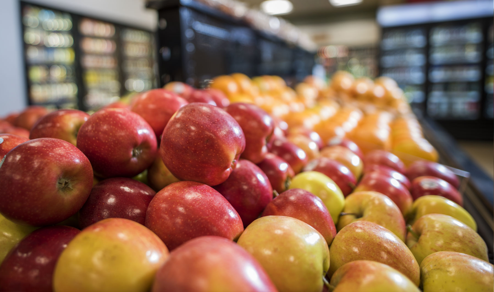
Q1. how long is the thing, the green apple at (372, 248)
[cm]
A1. Somewhere around 7.5 centimetres.

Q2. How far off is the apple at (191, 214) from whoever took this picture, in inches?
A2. 12.2 inches.

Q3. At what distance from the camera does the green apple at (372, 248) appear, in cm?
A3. 33.3 centimetres.

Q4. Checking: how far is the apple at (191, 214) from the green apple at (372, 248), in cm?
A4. 16.0 centimetres or so.

